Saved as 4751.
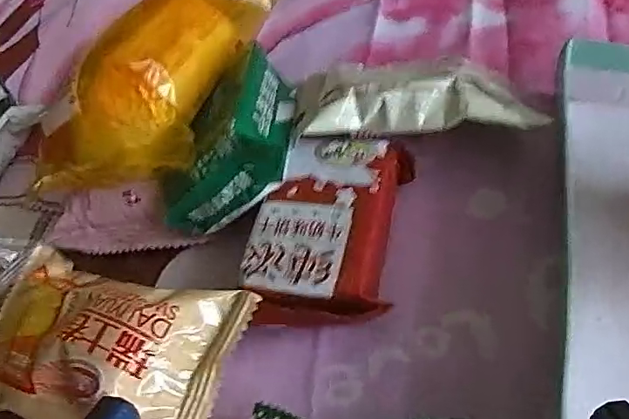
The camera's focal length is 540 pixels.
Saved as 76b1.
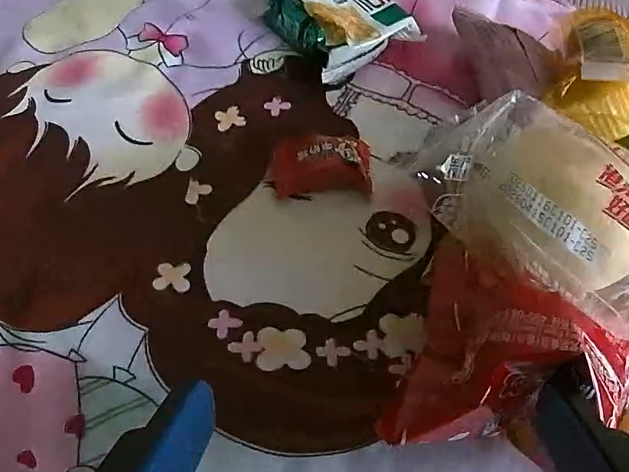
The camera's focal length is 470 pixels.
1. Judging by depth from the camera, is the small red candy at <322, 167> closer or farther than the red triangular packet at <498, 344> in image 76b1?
farther
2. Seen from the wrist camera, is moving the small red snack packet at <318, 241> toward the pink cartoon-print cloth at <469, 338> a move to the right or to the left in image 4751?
right
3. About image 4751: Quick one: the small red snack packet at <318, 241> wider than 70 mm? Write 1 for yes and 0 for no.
0
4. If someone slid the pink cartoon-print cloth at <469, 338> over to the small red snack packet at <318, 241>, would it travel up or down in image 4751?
up
